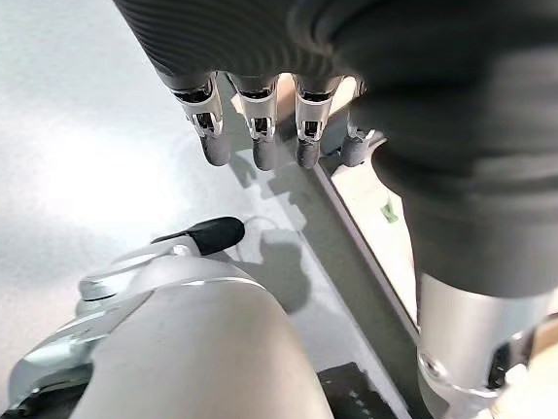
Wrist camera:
> What's the range from the camera to the point at x=91, y=159? Roughly is fine.
26 inches
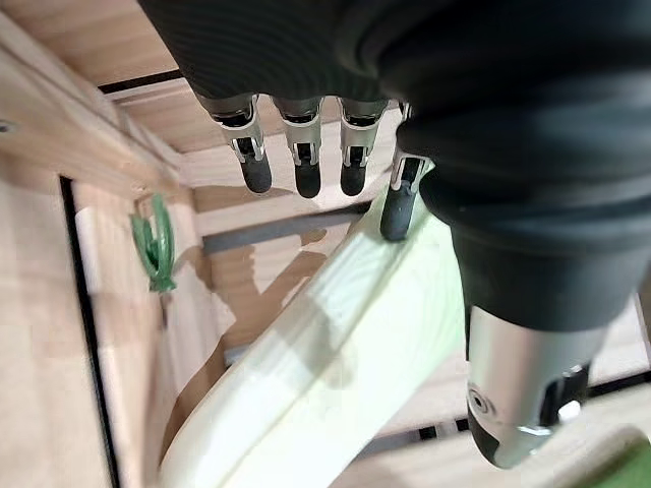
> What's the range from the camera to the point at x=260, y=283? Roughly is fine.
11 inches
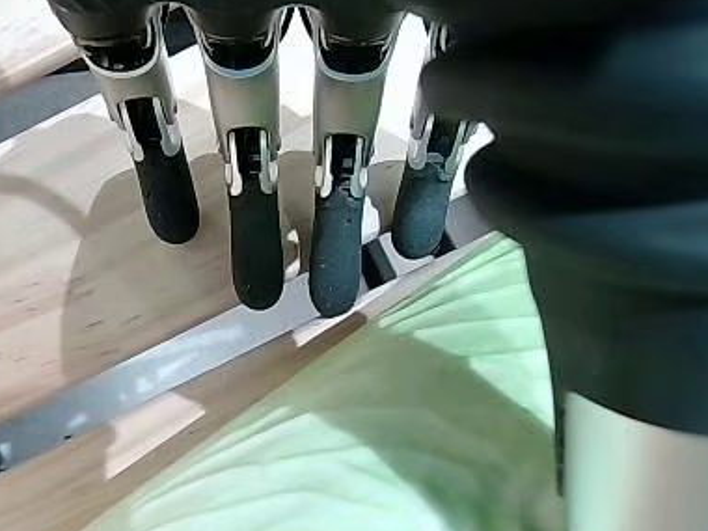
> What's the range from the camera to the point at x=466, y=418? Roughly is fine.
5 inches
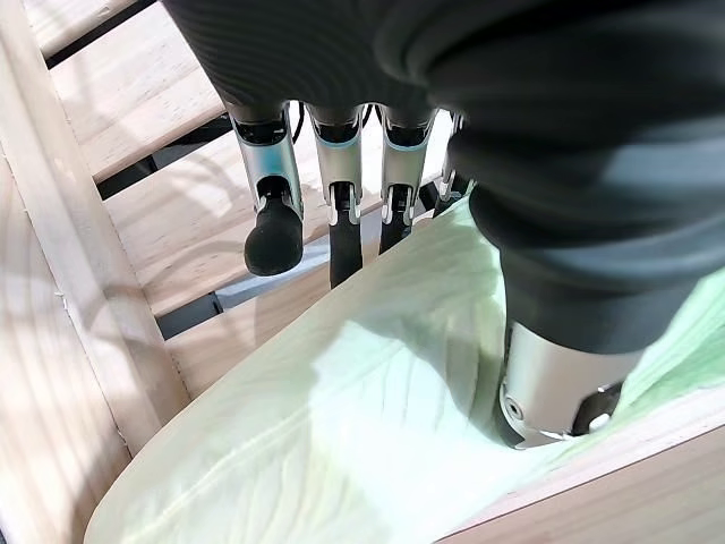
> What's the range from the camera to the point at x=52, y=44? Roughly is fine.
9 inches
